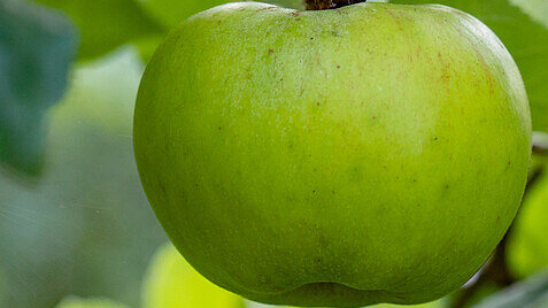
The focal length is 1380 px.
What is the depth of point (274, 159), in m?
0.254
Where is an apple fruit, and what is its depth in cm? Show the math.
Location: (334, 151)
Opposite edges: (133, 143), (527, 158)
Span in the image = √((527 - 133)² + (158 - 143)²) = 394 px
True span ≈ 7.5 cm
Depth = focal length · true span / span in the image = 1380 · 7.5 / 394 = 26.3 cm
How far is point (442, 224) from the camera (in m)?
0.264
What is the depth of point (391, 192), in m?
0.257
